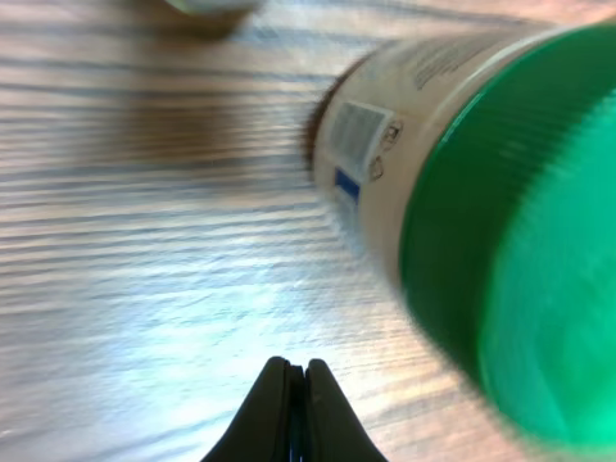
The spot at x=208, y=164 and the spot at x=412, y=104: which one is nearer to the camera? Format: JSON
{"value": "spot at x=412, y=104"}
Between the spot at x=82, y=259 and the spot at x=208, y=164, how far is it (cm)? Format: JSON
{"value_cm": 4.6}
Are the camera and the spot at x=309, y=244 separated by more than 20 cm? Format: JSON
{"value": false}
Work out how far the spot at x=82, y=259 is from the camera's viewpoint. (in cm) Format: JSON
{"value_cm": 11.8}
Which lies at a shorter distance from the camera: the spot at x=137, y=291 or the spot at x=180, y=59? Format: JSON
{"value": "spot at x=180, y=59"}
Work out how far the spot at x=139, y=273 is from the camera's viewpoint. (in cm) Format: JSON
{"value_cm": 12.4}
